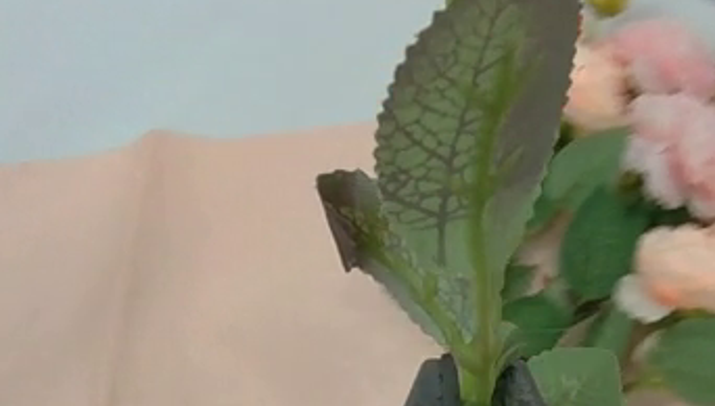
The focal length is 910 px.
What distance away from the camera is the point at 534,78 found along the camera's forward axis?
0.344 ft

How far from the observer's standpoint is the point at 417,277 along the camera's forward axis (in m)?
0.111

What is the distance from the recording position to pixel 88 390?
50.0cm

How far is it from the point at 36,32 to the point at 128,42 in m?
0.074

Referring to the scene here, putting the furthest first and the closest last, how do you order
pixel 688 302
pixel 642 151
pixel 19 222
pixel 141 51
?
pixel 141 51 > pixel 19 222 > pixel 642 151 > pixel 688 302

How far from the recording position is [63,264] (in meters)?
0.552

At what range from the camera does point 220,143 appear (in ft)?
1.880

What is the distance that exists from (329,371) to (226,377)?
2.18 inches

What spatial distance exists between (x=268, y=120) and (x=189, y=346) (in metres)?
0.152

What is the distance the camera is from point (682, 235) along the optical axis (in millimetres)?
396

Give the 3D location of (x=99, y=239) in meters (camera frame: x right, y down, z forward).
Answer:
(-0.148, 0.023, 0.556)

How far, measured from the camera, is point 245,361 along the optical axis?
487 mm

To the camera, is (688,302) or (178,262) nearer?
(688,302)

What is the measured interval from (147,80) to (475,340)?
1.746 ft

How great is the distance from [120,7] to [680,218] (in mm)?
421

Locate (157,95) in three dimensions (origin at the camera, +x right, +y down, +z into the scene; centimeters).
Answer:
(-12.4, -6.7, 60.9)

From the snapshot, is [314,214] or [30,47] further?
[30,47]

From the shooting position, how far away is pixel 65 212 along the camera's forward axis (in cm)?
57.3

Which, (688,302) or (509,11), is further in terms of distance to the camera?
(688,302)

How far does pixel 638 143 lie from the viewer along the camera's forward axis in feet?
1.429

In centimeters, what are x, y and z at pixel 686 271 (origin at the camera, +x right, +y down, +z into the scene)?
(14.6, 3.0, 38.5)

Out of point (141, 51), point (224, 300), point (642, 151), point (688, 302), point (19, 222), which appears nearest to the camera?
point (688, 302)
